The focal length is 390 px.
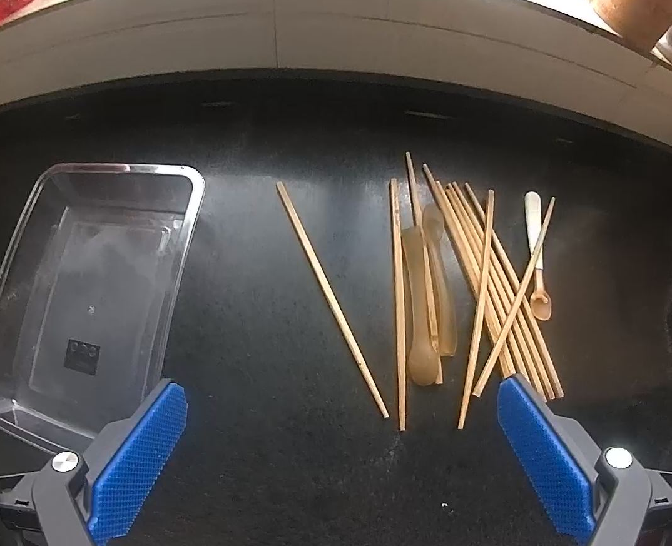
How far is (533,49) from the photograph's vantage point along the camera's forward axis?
0.332 meters

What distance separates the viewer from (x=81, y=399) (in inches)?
11.05

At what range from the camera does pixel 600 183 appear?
0.415m

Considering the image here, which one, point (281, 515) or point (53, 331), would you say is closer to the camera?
point (281, 515)

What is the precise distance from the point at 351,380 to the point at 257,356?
0.081m

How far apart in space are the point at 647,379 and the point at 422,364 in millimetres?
285

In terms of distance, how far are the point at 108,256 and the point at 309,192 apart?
0.213 metres

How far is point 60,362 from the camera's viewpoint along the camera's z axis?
29.1 cm

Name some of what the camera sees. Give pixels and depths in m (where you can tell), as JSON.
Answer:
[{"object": "small white-handled spoon", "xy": [533, 220], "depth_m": 0.374}, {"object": "clear plastic bin", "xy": [87, 296]}]

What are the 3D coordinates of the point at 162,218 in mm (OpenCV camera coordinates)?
(-172, -54, 354)

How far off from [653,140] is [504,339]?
16.97 inches

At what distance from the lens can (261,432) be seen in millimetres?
290

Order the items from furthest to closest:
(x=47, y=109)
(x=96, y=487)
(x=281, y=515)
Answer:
(x=47, y=109) > (x=281, y=515) > (x=96, y=487)

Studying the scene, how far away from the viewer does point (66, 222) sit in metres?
0.347

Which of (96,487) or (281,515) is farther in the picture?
(281,515)

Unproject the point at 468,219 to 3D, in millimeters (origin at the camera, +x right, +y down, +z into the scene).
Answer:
(133, -54, 371)

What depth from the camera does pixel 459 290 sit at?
1.136ft

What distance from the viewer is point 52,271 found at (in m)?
0.324
